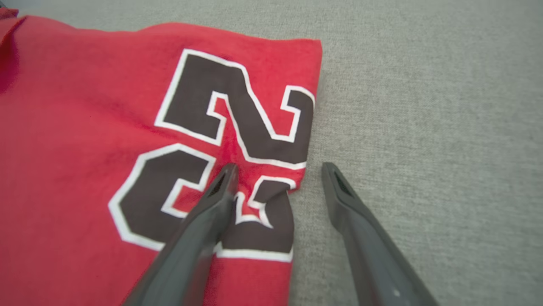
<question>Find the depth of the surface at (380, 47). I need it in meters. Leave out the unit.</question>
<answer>0.15</answer>
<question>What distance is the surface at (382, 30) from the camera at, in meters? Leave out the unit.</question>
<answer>0.16</answer>
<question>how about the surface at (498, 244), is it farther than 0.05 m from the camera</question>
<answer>Yes</answer>
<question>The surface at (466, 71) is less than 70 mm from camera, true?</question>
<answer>No</answer>
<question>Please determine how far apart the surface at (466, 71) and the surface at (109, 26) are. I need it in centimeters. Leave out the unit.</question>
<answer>32</answer>
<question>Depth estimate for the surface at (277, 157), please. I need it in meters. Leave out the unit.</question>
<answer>0.10</answer>
